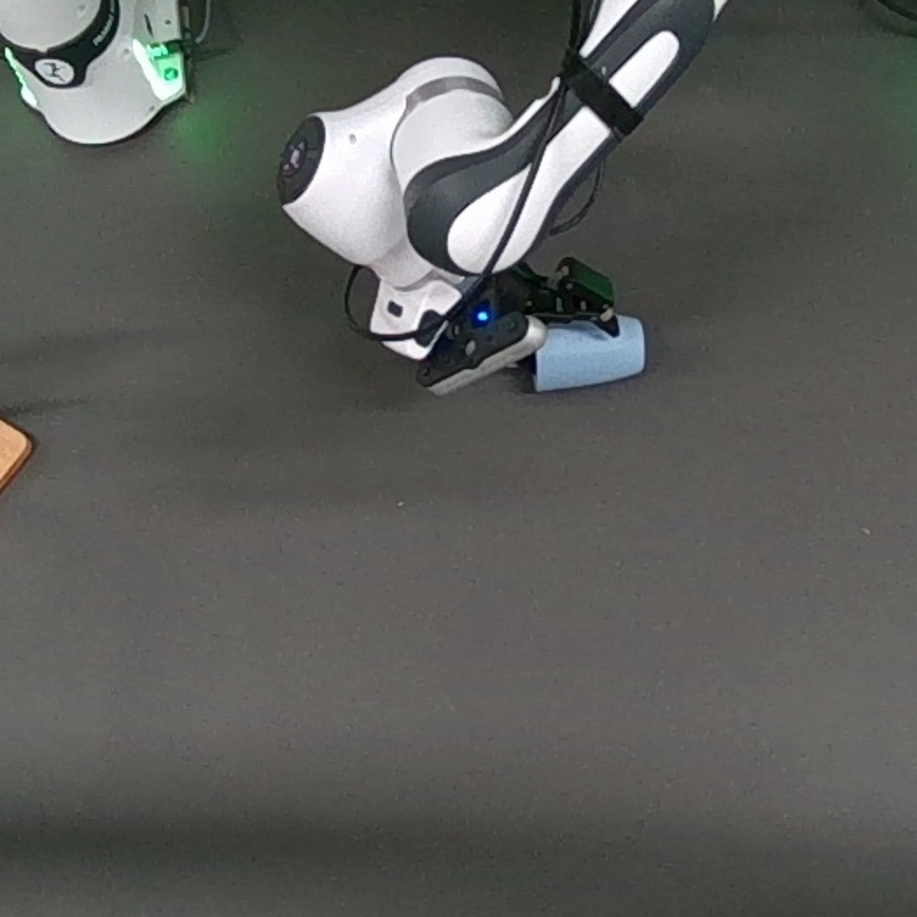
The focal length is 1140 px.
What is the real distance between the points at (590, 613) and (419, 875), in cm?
27.5
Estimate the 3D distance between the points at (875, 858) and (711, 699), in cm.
19.0
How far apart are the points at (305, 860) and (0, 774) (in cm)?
28.8
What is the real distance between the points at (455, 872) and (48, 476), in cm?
55.5
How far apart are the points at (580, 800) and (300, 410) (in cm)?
46.8
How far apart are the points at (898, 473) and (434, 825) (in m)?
0.542
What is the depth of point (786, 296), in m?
1.166
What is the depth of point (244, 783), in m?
1.020
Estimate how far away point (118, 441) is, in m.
1.140
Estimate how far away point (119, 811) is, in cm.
101.1
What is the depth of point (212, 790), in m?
1.019
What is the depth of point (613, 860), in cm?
98.6
